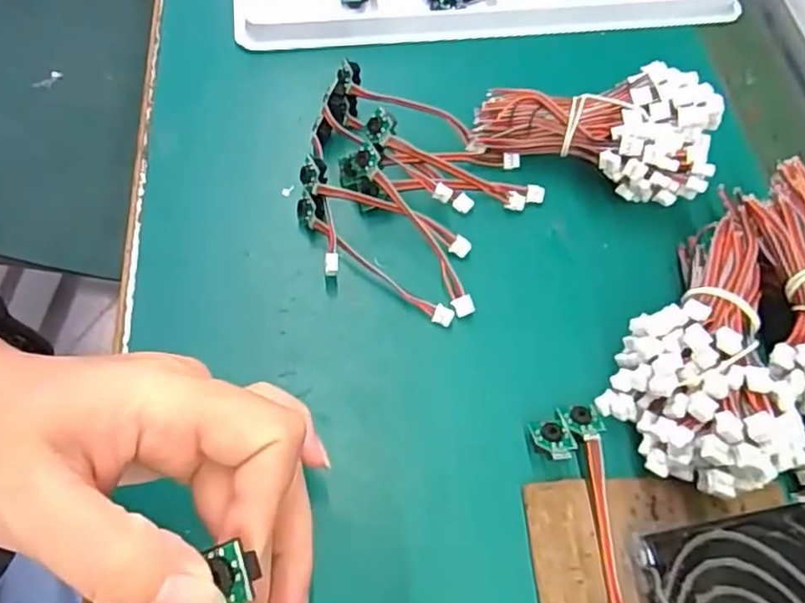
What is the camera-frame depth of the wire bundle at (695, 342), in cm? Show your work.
Edges: (731, 205), (804, 467)
Real span across the view ≈ 10.8 cm
Span in pixels = √((804 - 731)² + (467 - 205)²) = 272 px
Focal length ≈ 650 px
Distance = focal length · real span / span in pixels = 650 · 10.8 / 272 = 25.8 cm
